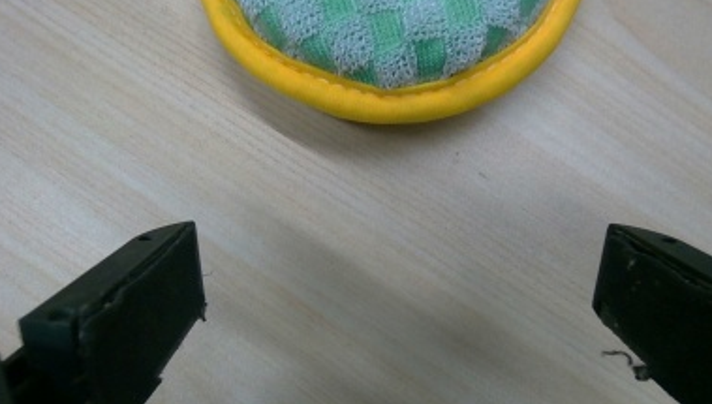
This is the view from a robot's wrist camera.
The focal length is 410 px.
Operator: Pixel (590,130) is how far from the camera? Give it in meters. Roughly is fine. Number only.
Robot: 0.13
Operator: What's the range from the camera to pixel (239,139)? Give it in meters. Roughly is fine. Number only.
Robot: 0.13
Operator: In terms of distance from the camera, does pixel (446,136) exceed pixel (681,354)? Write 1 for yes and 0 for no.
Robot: 1
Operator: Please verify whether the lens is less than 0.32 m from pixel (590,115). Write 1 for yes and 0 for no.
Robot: 1
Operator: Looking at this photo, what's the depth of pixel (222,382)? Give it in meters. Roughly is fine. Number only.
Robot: 0.12
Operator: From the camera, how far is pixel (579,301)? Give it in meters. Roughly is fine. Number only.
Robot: 0.12
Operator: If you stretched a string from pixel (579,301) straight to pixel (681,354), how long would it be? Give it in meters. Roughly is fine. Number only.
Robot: 0.06
